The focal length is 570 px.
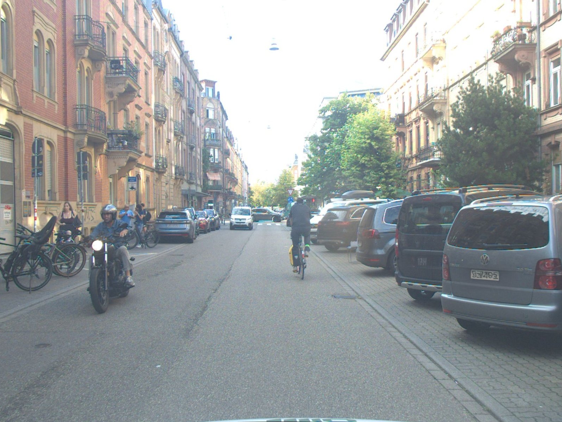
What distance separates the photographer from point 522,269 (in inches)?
236

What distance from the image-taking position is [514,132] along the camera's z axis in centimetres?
2284

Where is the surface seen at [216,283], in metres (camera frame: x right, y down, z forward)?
(-1.39, 1.47, 12.13)

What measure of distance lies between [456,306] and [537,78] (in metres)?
21.5

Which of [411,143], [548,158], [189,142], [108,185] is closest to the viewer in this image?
[548,158]

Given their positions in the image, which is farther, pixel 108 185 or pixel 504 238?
pixel 108 185

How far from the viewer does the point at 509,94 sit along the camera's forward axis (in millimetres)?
23941

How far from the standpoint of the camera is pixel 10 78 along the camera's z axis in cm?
1744

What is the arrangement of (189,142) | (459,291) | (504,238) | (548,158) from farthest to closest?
(189,142) > (548,158) > (459,291) > (504,238)

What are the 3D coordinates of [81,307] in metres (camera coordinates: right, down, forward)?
(-3.13, 1.44, 8.90)

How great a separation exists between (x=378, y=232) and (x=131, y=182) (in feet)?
67.9

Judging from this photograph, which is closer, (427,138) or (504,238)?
(504,238)

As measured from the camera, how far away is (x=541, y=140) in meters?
24.9

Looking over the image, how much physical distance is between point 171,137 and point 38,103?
2728 centimetres

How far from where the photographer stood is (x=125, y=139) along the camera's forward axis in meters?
28.1

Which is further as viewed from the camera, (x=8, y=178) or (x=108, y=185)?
(x=108, y=185)

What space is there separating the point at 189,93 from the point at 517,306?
2217 inches

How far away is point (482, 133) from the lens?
22668mm

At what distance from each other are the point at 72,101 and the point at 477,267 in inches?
794

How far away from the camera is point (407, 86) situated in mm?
48142

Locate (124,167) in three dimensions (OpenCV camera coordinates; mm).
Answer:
(-8262, -2176, 30019)

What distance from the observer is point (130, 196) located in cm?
3305

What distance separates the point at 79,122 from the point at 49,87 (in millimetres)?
2930
